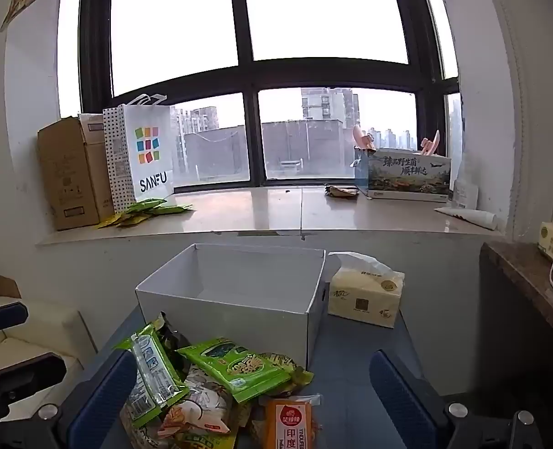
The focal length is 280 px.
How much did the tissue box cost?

The photo doesn't show what the tissue box cost, so I can't tell.

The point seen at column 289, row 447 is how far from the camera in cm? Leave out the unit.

23.5

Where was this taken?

It was taken indoors, in front of a large window with buildings outside.

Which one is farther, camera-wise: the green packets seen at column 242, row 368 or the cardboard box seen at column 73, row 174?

cardboard box

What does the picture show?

Robot gripper arms face a table with snack packets, an empty white box and a tissue box, below a windowsill holding a bag and boxes.

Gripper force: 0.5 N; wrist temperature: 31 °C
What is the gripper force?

0.5 N

